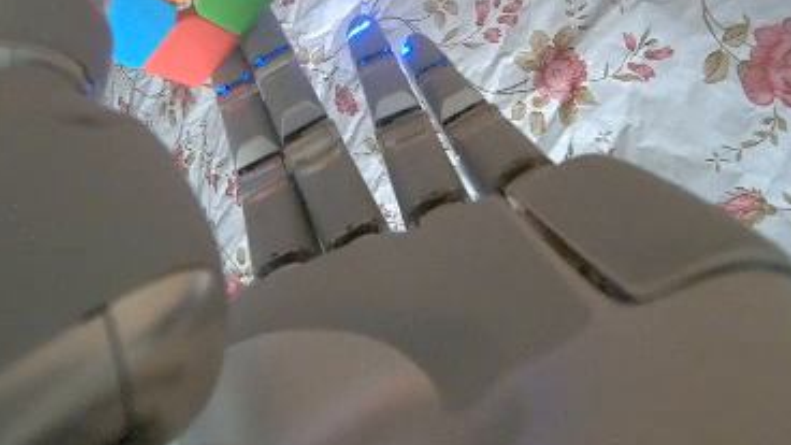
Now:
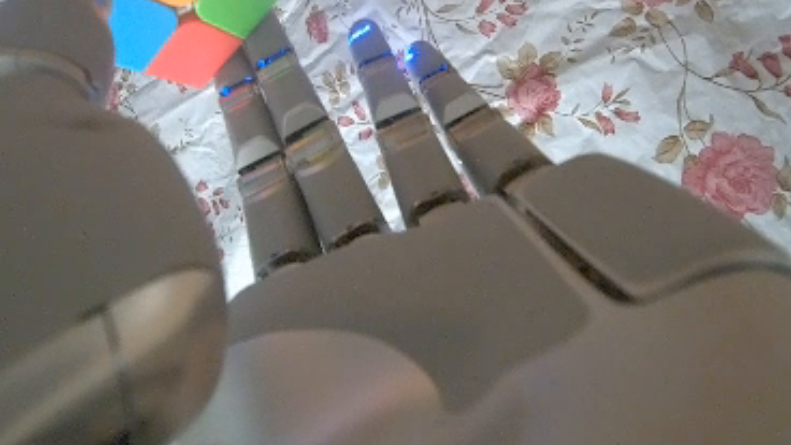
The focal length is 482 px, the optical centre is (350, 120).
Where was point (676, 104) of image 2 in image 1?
[702, 21]
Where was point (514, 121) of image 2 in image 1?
[551, 107]
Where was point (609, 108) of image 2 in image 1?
[639, 54]
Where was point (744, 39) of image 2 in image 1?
out of view
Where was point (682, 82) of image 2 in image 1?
out of view
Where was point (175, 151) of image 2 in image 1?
hidden
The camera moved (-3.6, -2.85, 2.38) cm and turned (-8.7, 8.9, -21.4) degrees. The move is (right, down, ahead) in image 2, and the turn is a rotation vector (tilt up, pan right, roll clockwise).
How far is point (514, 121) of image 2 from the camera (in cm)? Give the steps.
Match in image 1: (551, 107)
Lens distortion: small
Without the rotation = (551, 107) rotated by (8.7, -8.9, 21.4) degrees = (475, 95)
Shift in x = 475 - 514 = -39 px
Pixels from centre = 475 - 350 = 125 px
Depth = (focal length × move right - pixels from centre × move ahead) / shift = (482 × (-3.6) - 125 × 2.38) / (-39) = (-1735.2 - 297.5) / (-39) = -2032.7 / (-39) = 52.1 cm
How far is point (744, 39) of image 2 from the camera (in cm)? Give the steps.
Match in image 1: out of view, so can't triangulate
Depth ≈ 48.0 cm
